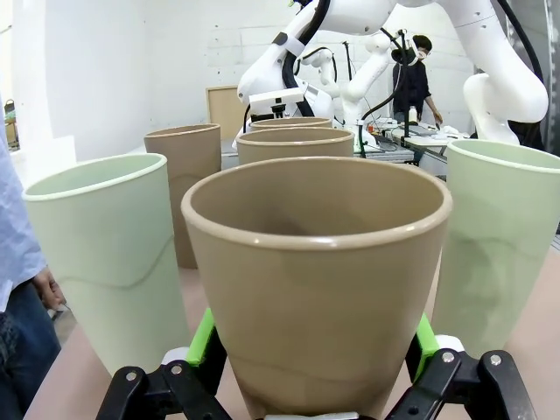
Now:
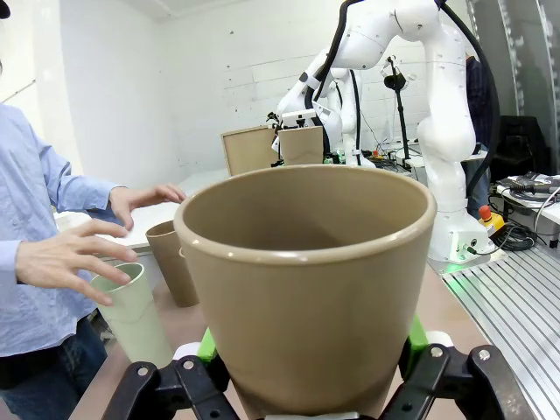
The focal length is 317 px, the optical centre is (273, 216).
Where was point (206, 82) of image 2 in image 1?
[191, 40]
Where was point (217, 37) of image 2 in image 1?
out of view
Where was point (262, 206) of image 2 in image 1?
moved
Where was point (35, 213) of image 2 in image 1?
out of view
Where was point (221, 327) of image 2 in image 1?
on the gripper
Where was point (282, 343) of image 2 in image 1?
on the gripper
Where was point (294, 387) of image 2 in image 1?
on the gripper
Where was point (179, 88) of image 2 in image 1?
[161, 43]
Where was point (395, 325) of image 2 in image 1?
on the gripper
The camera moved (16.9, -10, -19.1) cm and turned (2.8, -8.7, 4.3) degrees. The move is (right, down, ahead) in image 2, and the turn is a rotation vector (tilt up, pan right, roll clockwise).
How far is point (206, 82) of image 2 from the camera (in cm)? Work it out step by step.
In image 1: (191, 40)
Lens distortion: too large to triangulate
Depth by eye ≈ 259.8 cm
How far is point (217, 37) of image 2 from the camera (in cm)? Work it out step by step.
In image 1: out of view, so can't triangulate
Depth by eye ≈ 245.6 cm
